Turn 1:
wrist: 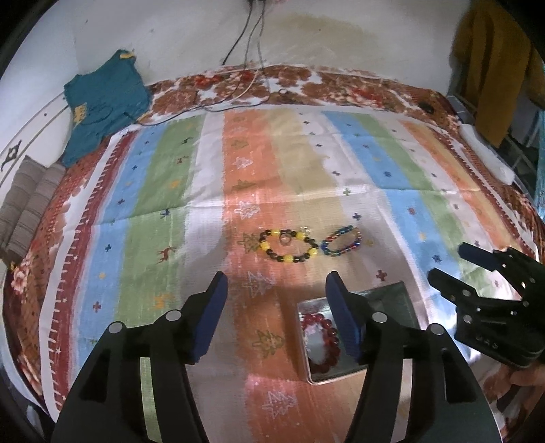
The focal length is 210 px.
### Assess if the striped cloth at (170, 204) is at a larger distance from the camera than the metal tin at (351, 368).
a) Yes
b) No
a

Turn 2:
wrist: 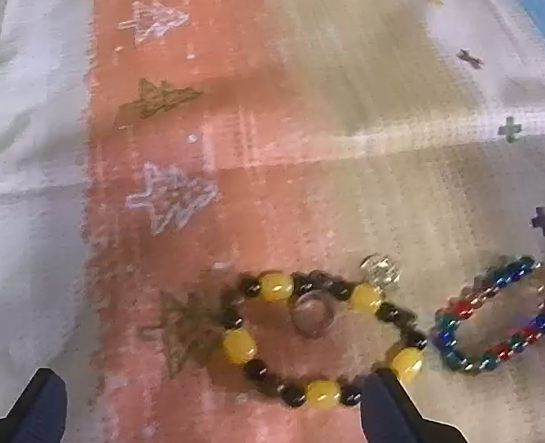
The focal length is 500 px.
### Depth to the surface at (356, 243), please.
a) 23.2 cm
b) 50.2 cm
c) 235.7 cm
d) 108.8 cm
a

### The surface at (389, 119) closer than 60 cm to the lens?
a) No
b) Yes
b

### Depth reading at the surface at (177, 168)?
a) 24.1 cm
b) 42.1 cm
a

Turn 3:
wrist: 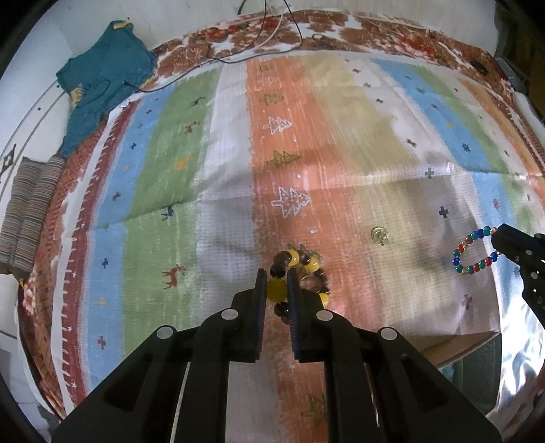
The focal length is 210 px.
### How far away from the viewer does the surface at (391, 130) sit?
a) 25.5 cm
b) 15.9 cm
a

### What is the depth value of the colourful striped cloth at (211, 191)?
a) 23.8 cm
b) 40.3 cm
a

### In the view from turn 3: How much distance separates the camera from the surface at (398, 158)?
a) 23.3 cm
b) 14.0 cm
a

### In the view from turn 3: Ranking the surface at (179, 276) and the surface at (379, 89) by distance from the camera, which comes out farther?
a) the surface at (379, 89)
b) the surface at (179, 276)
a

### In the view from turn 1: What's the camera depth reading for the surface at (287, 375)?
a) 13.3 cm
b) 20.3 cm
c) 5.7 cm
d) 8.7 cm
b

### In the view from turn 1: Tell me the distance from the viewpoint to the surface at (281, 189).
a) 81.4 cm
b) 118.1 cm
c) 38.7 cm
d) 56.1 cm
c

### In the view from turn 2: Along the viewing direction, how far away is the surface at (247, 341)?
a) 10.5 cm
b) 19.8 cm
b

